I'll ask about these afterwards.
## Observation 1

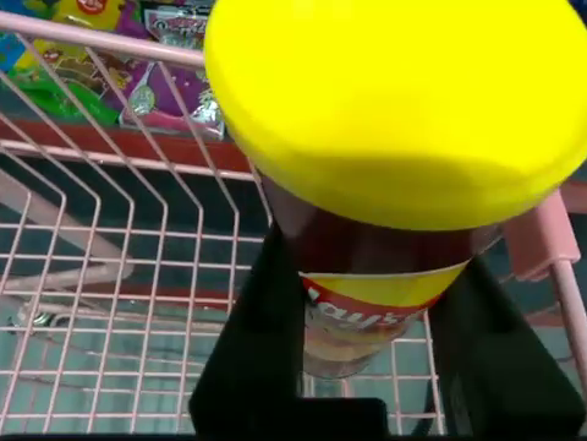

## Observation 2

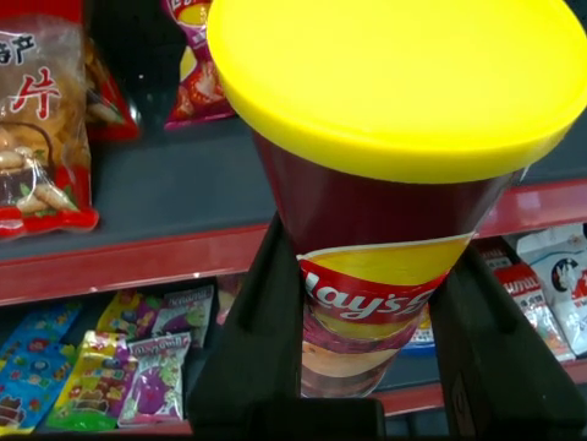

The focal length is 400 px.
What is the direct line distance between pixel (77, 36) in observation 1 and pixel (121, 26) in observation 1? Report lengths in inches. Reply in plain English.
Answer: 12.3 inches or so.
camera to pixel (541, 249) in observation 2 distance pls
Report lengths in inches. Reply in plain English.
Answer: Estimated at 26.7 inches.
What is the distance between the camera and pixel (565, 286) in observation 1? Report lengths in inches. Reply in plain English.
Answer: Estimated at 5.5 inches.
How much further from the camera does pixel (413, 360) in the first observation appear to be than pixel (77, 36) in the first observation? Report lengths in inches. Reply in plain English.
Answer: Pixel (413, 360) in the first observation is 25.4 inches farther back.
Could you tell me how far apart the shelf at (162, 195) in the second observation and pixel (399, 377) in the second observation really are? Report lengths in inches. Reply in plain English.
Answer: Just about 18.5 inches.
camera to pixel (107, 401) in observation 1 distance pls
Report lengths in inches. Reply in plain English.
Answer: It's roughly 30.5 inches from the lens.
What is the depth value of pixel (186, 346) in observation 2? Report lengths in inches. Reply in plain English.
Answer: Maybe 27.3 inches.
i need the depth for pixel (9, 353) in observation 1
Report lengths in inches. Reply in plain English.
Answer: Roughly 31.0 inches.
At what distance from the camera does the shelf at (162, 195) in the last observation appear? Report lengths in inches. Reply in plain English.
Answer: 14.7 inches or so.
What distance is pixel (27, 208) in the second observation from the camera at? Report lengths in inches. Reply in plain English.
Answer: Depth: 13.9 inches.
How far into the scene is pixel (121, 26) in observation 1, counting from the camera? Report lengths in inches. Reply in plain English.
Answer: Estimated at 17.8 inches.
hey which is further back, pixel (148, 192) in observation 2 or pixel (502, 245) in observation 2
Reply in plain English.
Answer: Farther: pixel (502, 245) in observation 2
